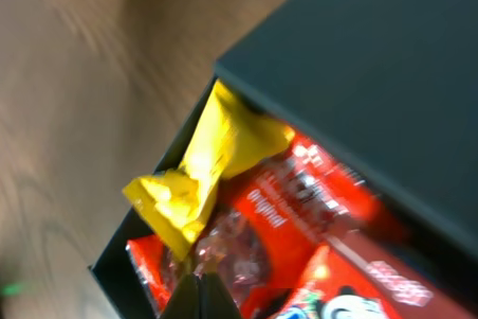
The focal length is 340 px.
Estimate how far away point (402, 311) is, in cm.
15.4
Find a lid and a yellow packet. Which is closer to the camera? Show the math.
Lid: pixel (390, 64), depth ≈ 18.8 cm
Yellow packet: pixel (239, 137), depth ≈ 21.6 cm
Depths: 18.8 < 21.6
Answer: lid
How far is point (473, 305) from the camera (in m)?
0.148
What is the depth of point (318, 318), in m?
0.171
